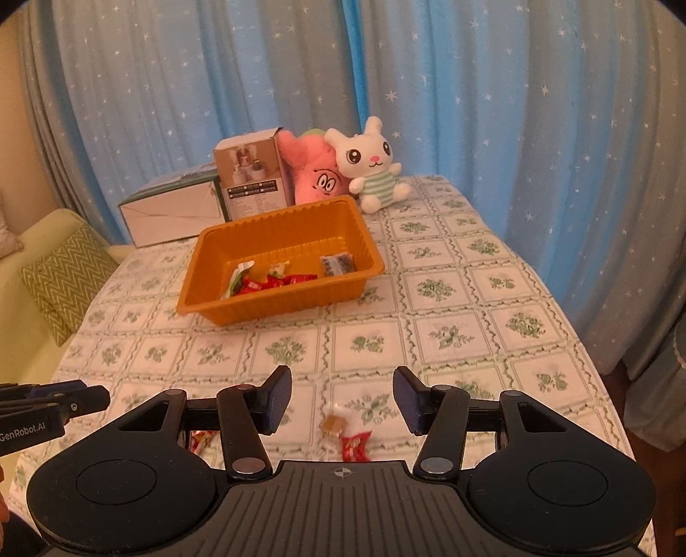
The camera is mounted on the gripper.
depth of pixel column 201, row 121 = 83.9 cm
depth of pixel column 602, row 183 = 68.3 cm
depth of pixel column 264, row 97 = 76.9 cm
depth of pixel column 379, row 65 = 61.5 cm
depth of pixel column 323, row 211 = 53.3 cm
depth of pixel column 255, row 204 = 65.5 cm
